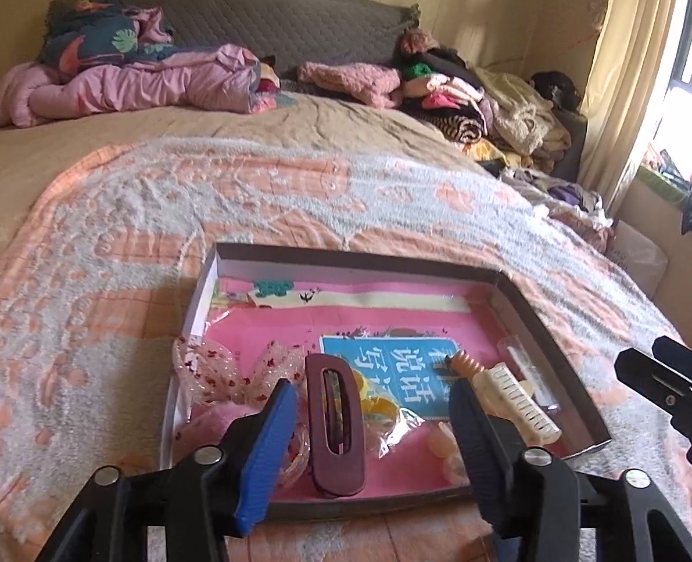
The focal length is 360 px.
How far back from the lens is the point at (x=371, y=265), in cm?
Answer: 34.4 centimetres
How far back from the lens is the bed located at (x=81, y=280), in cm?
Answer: 28.2 centimetres
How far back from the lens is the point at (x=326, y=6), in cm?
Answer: 151.4 centimetres
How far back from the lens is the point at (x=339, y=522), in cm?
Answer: 16.6 centimetres
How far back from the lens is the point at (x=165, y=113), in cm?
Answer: 92.2 centimetres
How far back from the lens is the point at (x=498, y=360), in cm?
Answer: 30.0 centimetres
